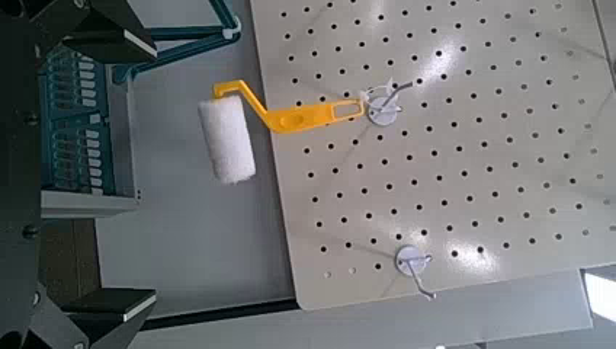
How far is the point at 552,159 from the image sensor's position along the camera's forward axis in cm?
35.2

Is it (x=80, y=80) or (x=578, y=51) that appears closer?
(x=80, y=80)

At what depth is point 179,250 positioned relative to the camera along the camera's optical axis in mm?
405

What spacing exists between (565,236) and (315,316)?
0.970ft

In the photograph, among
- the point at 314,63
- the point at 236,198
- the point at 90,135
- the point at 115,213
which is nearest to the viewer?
the point at 115,213

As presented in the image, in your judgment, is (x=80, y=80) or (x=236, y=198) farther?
(x=236, y=198)

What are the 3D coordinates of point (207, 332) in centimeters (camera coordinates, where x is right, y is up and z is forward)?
(-12.5, -19.0, 38.1)

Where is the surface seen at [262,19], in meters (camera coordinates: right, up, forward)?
(-0.059, 0.196, 0.390)

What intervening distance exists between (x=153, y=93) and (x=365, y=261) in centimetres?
35.2

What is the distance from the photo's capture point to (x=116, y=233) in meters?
0.413

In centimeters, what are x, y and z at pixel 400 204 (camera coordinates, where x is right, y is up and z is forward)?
(10.4, -3.2, 35.9)

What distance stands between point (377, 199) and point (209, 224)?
0.213 meters

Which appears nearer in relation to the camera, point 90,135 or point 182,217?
point 90,135

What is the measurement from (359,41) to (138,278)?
41.0 cm

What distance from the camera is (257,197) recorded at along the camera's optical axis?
402 millimetres

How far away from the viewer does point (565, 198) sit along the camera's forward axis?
1.141ft

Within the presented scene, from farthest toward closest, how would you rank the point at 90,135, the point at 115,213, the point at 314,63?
the point at 314,63
the point at 90,135
the point at 115,213

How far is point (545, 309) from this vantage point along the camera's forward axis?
0.365 m

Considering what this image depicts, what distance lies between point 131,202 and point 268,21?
26.9 centimetres

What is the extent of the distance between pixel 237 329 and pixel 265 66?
32.2 centimetres

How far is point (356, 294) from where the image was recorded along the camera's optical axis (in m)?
0.355

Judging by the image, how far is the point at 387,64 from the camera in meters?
0.373

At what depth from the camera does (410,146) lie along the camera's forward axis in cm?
36.3
